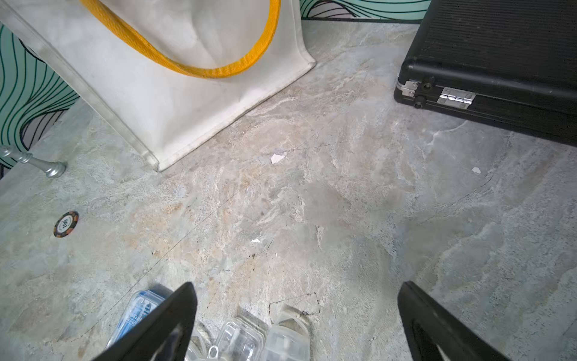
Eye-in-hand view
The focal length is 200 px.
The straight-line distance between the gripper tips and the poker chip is forty-three centimetres.
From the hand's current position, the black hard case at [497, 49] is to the right.
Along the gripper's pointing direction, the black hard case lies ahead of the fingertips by twenty centimetres.
